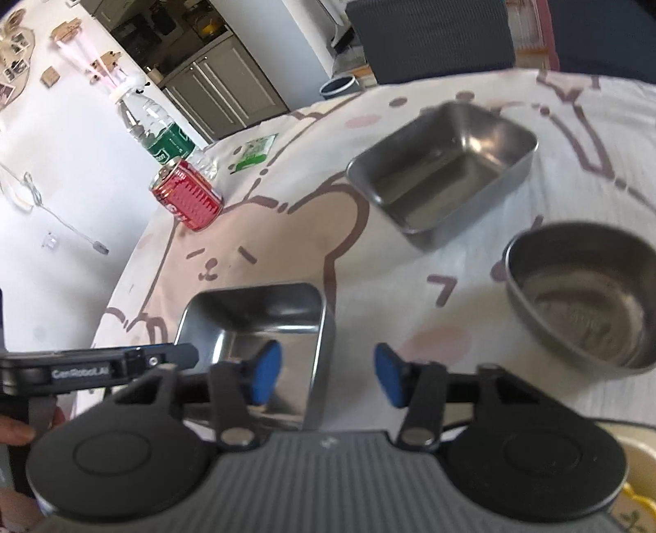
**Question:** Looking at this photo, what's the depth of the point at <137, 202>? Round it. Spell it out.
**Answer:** ninety-one centimetres

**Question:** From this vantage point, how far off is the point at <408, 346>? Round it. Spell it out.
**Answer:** twenty centimetres

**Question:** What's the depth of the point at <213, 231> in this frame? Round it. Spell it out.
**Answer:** thirty-nine centimetres

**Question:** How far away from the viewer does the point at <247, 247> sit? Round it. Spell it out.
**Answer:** thirty-three centimetres

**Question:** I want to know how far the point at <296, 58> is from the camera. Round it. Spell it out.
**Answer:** one hundred seventy-four centimetres

